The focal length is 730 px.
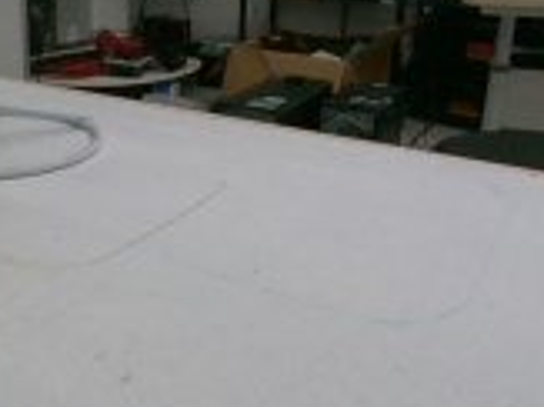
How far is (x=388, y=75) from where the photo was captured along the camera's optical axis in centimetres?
293.2

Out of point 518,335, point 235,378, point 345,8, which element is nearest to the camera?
point 235,378

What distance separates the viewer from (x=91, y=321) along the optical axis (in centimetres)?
25.0

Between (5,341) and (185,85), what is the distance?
9.987 ft

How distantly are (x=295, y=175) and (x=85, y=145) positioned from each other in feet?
0.432

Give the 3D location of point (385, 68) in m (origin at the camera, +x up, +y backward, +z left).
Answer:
(0.522, -2.886, -0.419)

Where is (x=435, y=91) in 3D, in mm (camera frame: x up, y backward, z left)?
(432, -2909, -604)

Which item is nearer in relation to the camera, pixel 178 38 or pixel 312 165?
pixel 312 165

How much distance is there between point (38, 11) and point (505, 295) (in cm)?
292.9

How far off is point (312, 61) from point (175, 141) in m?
2.171

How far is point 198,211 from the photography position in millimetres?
348

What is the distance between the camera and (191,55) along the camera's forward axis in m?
3.307

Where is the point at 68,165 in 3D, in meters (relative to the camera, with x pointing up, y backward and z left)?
(0.022, -0.396, 0.115)

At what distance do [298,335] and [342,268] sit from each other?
0.055 meters

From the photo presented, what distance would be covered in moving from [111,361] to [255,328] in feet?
0.172

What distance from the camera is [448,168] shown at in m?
0.428

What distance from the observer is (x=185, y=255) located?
304mm

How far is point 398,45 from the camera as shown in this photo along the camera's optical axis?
2.886 meters

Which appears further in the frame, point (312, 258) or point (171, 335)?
point (312, 258)

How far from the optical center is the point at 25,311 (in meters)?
0.250

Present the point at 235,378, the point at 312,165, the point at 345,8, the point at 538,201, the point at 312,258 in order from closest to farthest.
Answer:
1. the point at 235,378
2. the point at 312,258
3. the point at 538,201
4. the point at 312,165
5. the point at 345,8

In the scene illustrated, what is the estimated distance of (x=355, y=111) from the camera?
5.939 feet
